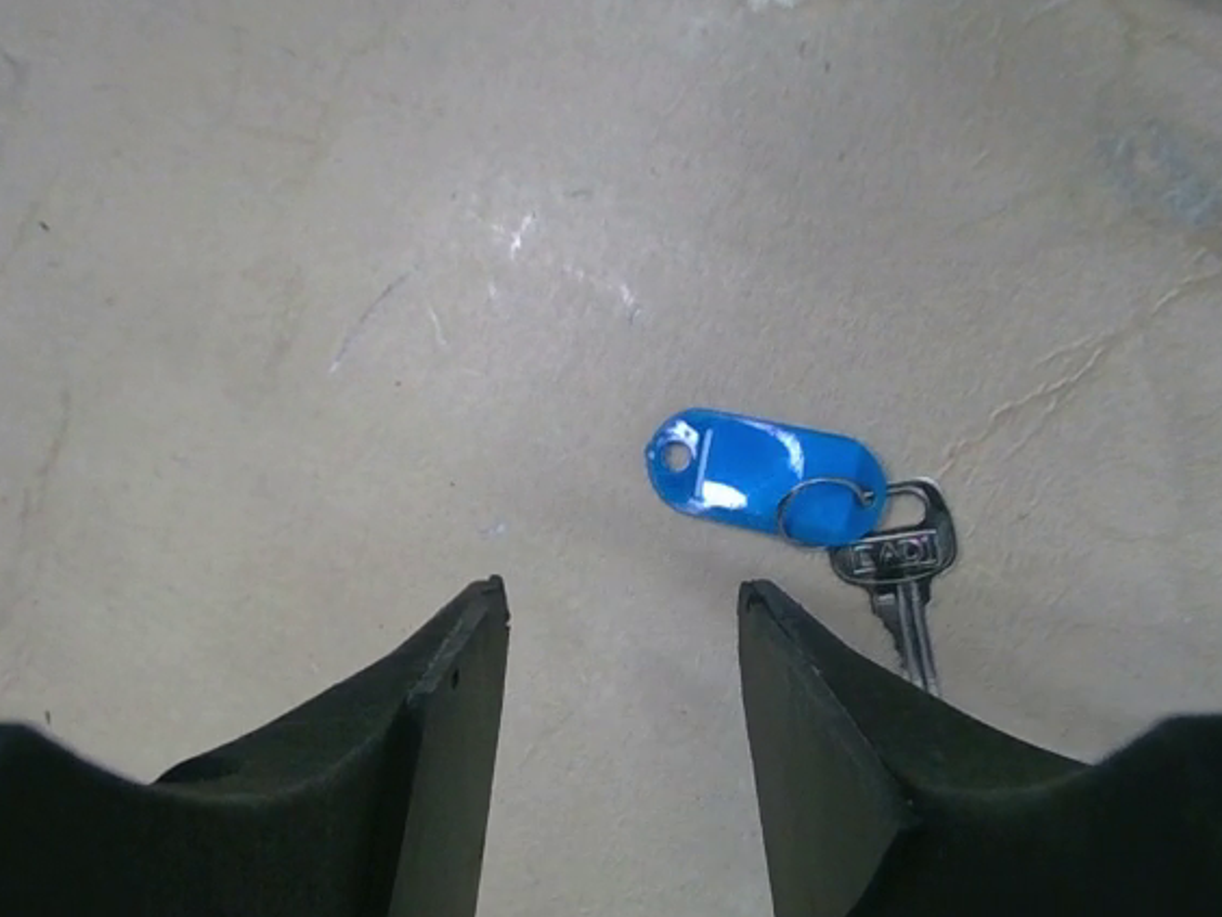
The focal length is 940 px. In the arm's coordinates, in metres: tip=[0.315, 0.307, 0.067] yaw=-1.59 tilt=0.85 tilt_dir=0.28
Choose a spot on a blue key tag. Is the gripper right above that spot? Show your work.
Blue key tag: pixel (774, 478)
Going straight down, the gripper lands at: (707, 541)
Offset right in the picture ≈ 0.016 m
Offset up in the picture ≈ 0.013 m
Picture right, in the arm's axes = (cos(yaw), sin(yaw)) = (cos(-1.59), sin(-1.59)) = (-0.019, -1.000)
Picture up, in the arm's axes = (-sin(yaw), cos(yaw)) = (1.000, -0.019)
Move = offset right × picture right + offset up × picture up = 0.016 × (-0.019, -1.000) + 0.013 × (1.000, -0.019) = (0.013, -0.016) m
New position = tip + move = (0.315, 0.307) + (0.013, -0.016) = (0.328, 0.291) m
Length of the move = √(0.013² + (-0.016)²) = 0.021 m
Lined up (within 0.02 m)? 0.021 ≥ 0.02, so no
